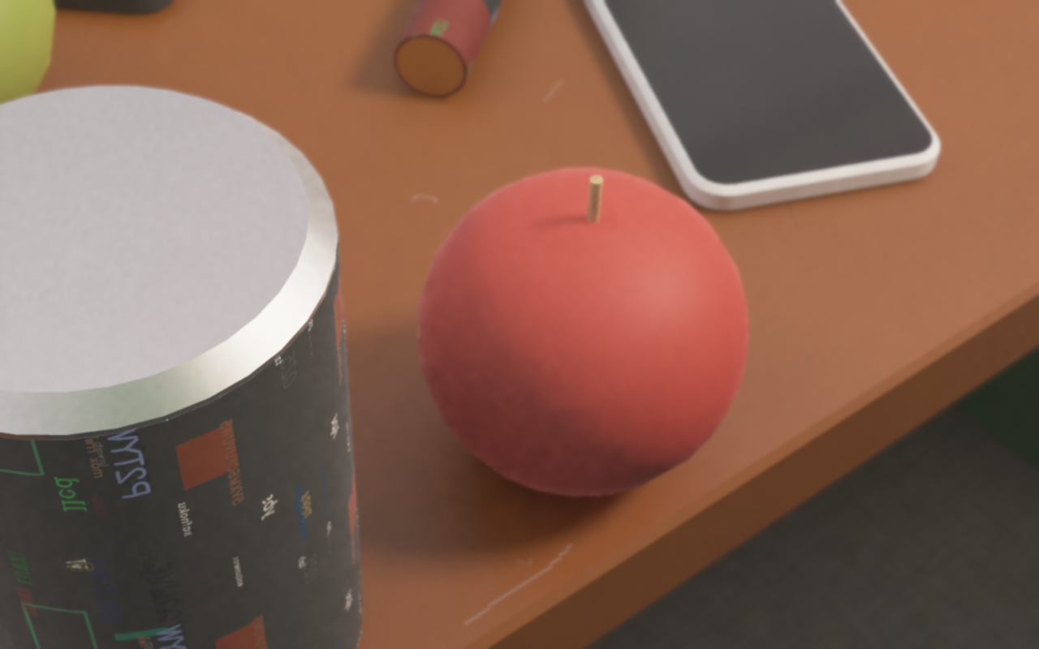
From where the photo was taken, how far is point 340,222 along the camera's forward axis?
390 millimetres

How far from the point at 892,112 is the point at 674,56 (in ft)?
0.202

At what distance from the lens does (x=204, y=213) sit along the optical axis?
0.230m

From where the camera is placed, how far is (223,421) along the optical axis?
0.215 metres

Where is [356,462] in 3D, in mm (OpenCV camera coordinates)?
(-36, 30, 337)

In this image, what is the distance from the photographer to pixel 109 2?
44.4 centimetres

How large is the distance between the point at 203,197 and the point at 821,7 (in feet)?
0.872

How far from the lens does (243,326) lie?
0.214 m

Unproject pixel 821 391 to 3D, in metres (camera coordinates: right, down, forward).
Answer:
(0.070, 0.016, 0.357)

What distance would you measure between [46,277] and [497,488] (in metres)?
0.137

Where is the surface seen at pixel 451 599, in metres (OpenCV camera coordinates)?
(-0.014, 0.056, 0.314)

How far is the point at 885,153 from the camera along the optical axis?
40.4 cm

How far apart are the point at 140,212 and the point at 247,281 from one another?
0.023 metres

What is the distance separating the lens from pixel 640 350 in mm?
291

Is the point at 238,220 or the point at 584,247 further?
the point at 584,247

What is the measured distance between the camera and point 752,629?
103.3 centimetres

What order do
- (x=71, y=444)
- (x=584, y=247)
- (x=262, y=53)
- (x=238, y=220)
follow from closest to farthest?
1. (x=71, y=444)
2. (x=238, y=220)
3. (x=584, y=247)
4. (x=262, y=53)

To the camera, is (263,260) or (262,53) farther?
(262,53)

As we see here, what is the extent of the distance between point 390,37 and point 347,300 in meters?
0.107

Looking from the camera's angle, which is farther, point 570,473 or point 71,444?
point 570,473

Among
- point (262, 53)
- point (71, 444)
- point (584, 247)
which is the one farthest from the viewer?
point (262, 53)

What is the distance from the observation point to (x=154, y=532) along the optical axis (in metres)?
0.224

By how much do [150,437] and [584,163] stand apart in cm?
21.9
